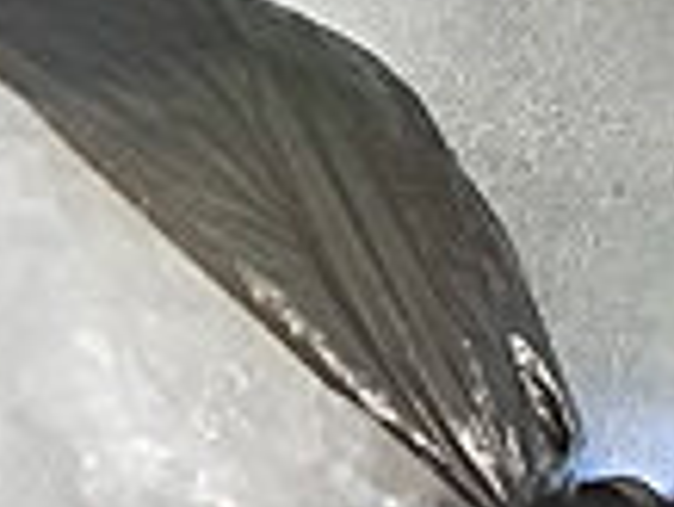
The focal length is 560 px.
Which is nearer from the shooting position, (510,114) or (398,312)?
(398,312)

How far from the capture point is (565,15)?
2.292ft

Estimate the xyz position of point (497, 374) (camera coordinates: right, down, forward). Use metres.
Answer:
(0.039, 0.029, 0.135)

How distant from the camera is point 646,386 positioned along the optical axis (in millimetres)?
804

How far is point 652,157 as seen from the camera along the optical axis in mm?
784

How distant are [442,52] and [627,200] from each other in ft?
1.175

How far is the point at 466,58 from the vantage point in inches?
25.00

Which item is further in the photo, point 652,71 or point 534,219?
point 652,71

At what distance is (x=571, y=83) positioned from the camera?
0.707 metres

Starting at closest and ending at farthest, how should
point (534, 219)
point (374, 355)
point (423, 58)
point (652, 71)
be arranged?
point (374, 355), point (423, 58), point (534, 219), point (652, 71)

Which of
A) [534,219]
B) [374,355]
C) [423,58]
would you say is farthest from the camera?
[534,219]

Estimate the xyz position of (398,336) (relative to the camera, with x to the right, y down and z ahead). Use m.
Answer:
(0.014, 0.019, 0.127)

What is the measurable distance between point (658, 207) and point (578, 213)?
0.168 meters

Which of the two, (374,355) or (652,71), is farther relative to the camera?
(652,71)

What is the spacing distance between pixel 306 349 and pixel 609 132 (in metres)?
0.750

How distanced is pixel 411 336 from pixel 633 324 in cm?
77.9

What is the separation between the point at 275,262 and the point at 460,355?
4.9 cm

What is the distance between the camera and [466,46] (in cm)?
63.4

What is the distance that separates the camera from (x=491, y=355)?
13.7cm

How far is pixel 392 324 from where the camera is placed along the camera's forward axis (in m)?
0.127

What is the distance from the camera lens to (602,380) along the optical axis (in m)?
0.764

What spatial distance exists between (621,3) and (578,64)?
12.7cm

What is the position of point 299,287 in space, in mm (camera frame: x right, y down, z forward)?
(-8, 7, 124)
